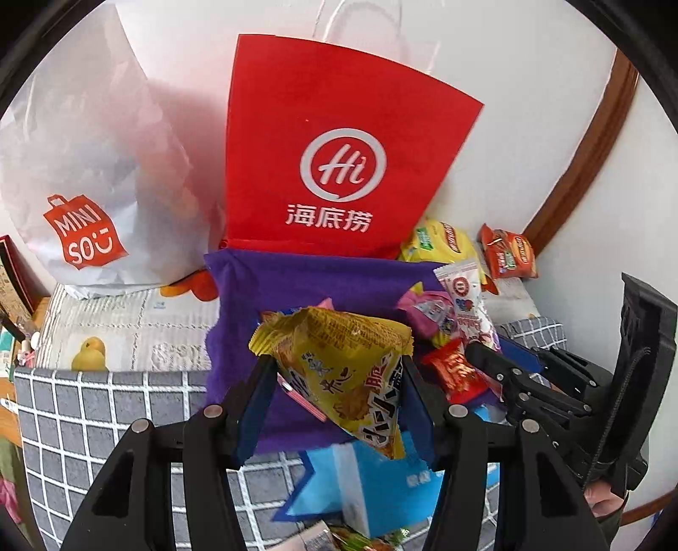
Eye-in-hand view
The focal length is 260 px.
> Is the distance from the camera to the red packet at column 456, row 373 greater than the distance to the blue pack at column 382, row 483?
yes
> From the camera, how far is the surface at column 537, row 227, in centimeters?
about 51.0cm
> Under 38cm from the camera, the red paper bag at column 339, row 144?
yes
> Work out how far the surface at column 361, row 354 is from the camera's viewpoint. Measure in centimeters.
about 9.8cm
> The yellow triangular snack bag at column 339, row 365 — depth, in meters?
about 0.099m
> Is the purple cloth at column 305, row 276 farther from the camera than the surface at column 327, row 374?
yes
